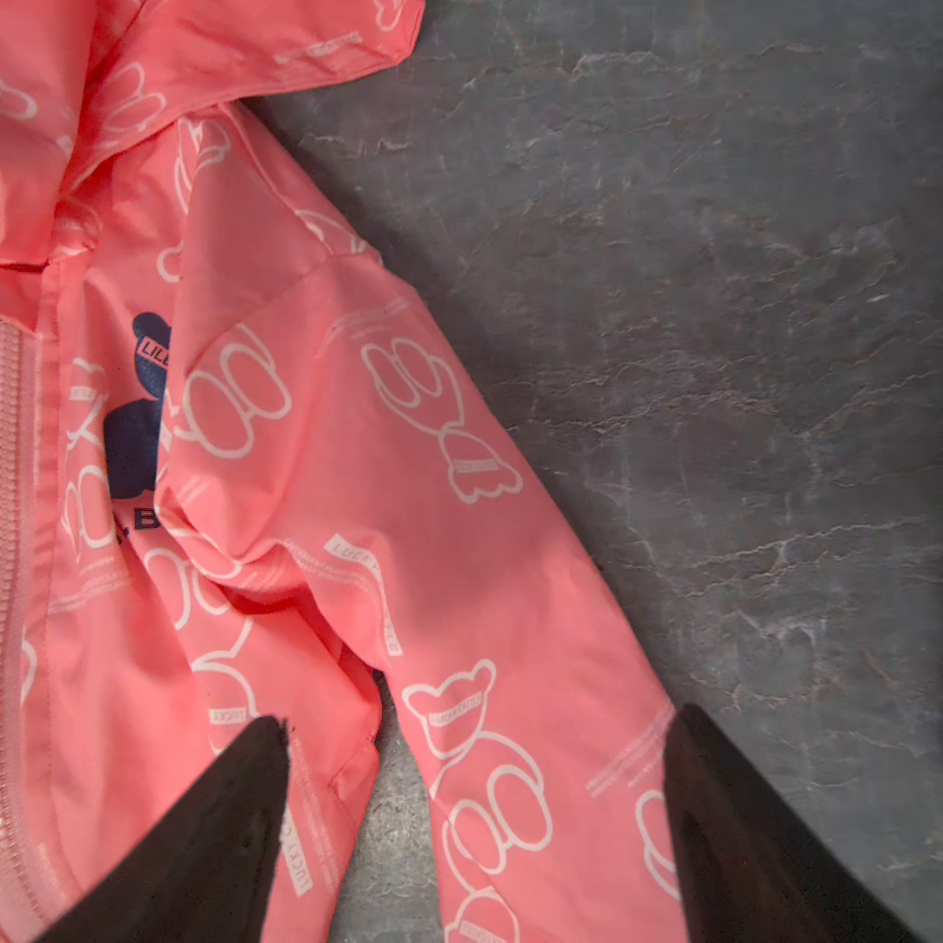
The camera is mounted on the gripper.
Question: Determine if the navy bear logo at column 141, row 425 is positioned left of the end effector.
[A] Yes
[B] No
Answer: [A]

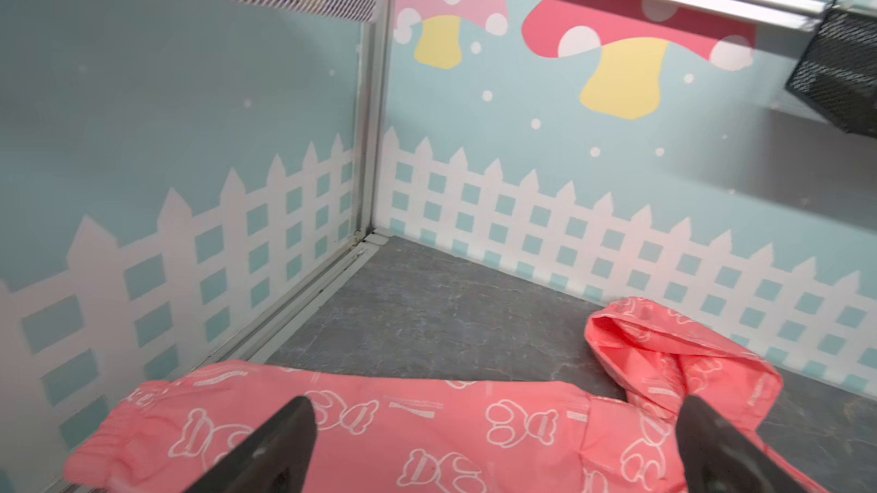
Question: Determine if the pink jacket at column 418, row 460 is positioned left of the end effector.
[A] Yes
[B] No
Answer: [A]

